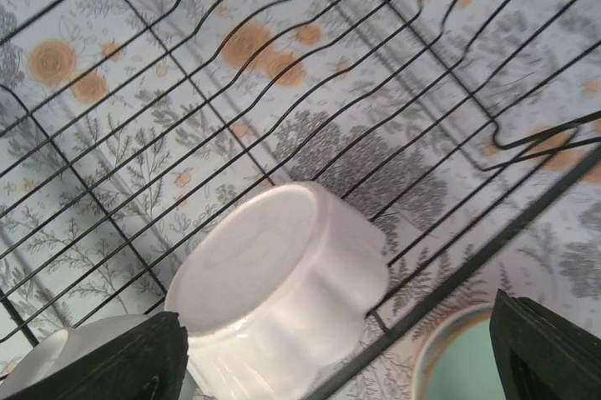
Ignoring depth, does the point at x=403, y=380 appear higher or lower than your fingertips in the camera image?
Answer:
Lower.
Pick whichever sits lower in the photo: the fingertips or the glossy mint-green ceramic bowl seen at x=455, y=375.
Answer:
The glossy mint-green ceramic bowl seen at x=455, y=375.
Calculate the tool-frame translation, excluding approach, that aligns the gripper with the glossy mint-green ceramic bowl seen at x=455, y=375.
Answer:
Right 3.3 in / down 5.8 in.
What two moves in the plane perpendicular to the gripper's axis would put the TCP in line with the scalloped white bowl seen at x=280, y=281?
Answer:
Left 1.0 in / down 1.2 in.
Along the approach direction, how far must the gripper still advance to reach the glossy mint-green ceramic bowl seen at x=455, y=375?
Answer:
4.2 in.
